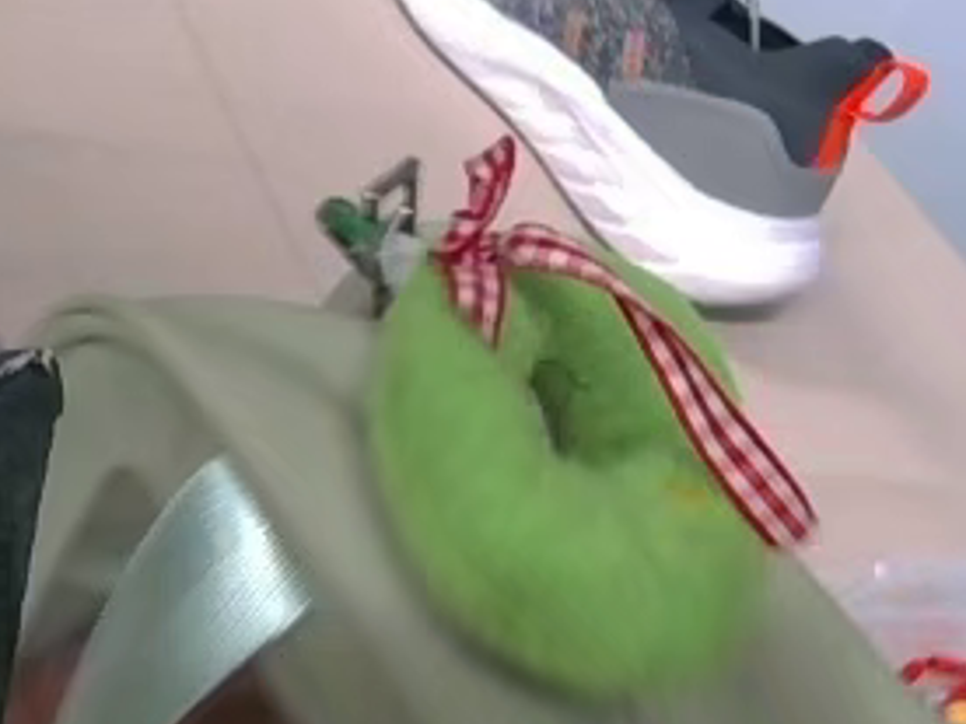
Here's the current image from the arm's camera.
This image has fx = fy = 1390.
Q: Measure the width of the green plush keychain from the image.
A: 6.0 cm.
